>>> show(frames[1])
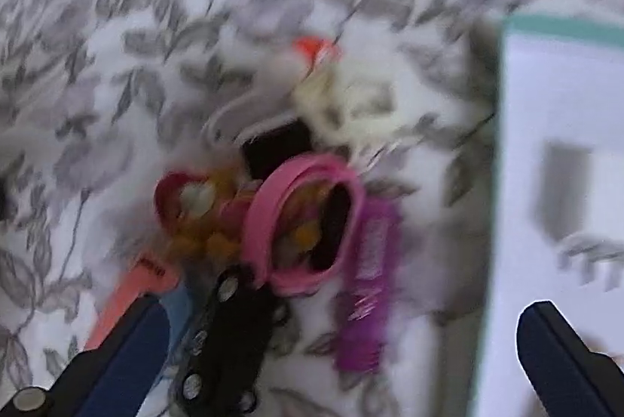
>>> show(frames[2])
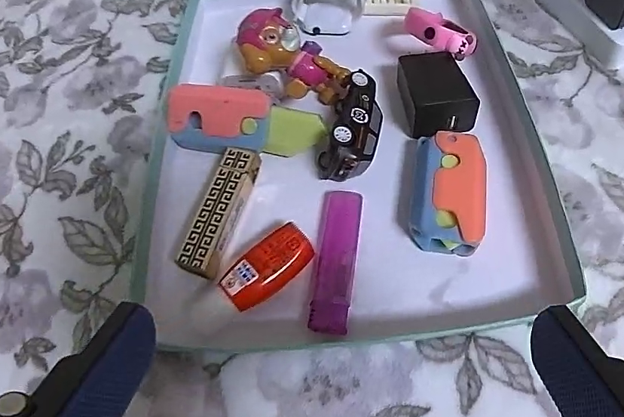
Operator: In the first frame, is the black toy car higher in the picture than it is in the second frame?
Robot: no
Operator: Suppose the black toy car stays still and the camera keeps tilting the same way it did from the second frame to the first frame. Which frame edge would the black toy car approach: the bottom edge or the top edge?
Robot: the bottom edge
